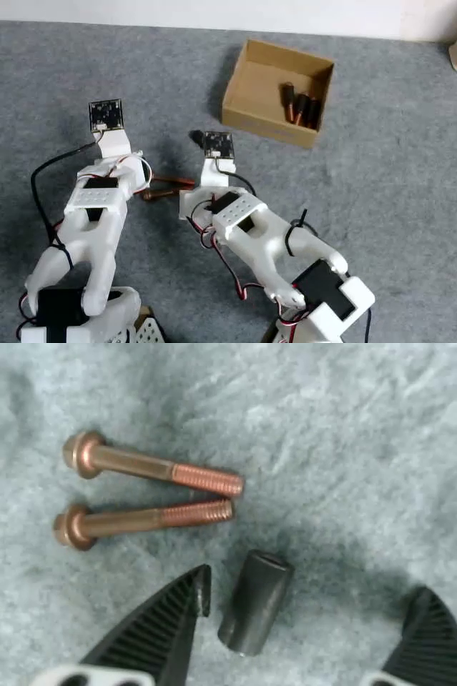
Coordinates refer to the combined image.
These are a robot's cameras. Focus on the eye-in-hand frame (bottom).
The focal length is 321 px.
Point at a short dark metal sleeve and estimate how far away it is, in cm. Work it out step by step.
Location: (255, 600)
Endpoints: (235, 652), (273, 554)
Size in pixels = √((273 - 235)² + (652 - 554)²) = 105 px
Actual size ≈ 3.9 cm
Depth = focal length · actual size / size in pixels = 321 · 3.9 / 105 = 11.9 cm
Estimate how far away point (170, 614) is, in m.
0.098
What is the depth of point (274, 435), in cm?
12.5
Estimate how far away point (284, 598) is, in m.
0.126
